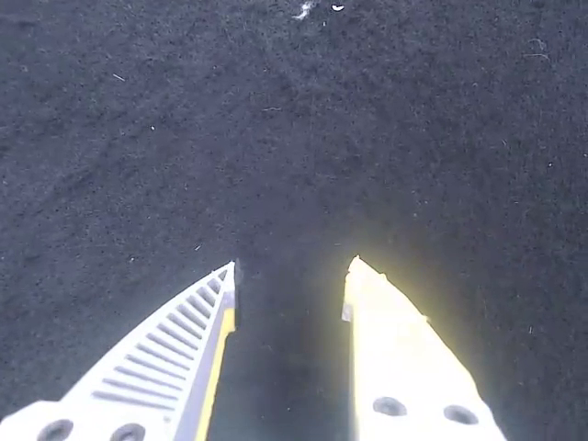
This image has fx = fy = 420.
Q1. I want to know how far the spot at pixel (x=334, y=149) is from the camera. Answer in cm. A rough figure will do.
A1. Approximately 19 centimetres.

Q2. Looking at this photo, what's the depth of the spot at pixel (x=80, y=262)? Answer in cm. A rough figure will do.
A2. Approximately 16 centimetres.

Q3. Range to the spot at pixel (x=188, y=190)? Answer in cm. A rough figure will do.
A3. Maybe 17 centimetres.

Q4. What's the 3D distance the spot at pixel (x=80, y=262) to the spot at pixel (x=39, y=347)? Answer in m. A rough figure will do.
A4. Approximately 0.03 metres.

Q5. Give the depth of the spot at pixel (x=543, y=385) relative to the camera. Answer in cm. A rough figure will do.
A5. The camera is 20 centimetres from the spot at pixel (x=543, y=385).

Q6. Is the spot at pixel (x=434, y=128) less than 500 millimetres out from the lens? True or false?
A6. true

